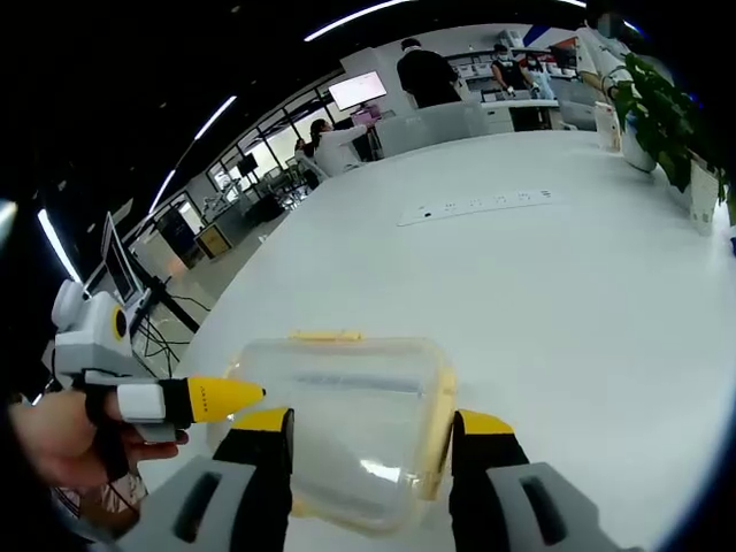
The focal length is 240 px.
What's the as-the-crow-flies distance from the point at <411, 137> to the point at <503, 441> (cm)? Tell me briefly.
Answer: The distance is about 98.0 cm.
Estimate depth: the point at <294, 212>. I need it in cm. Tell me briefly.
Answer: The depth is 78.7 cm.
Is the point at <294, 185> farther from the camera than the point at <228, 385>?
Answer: Yes
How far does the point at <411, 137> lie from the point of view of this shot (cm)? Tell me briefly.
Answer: Maybe 78.6 cm.
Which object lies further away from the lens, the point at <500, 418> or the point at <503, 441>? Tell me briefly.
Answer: Farther: the point at <500, 418>
